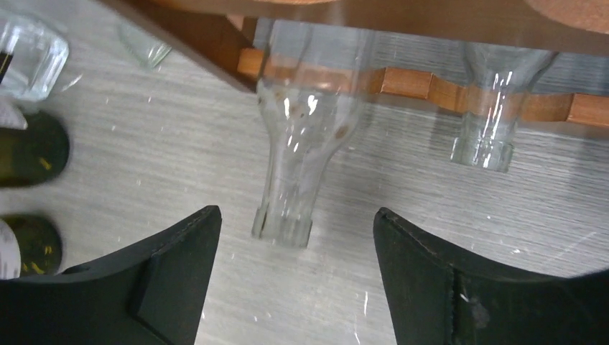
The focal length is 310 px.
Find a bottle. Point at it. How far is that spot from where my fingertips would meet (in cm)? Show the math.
Where the fingertips would meet: pixel (294, 214), depth ≈ 14.9 cm
Bottle: pixel (34, 147), depth ≈ 24.9 cm
Forward = object depth - fingertip depth = 24.9 - 14.9 = 10.0 cm
Right of the fingertips ≈ -21.3 cm
Down from the fingertips ≈ -4.1 cm
Straight-line distance = √(forward² + right² + down²) = √(10.0² + (-21.3)² + (-4.1)²) = 23.9 cm
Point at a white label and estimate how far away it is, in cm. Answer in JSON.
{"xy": [14, 269], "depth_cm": 23.9}
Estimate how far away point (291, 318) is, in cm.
23.4
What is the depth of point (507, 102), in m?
0.165
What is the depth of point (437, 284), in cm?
8.2
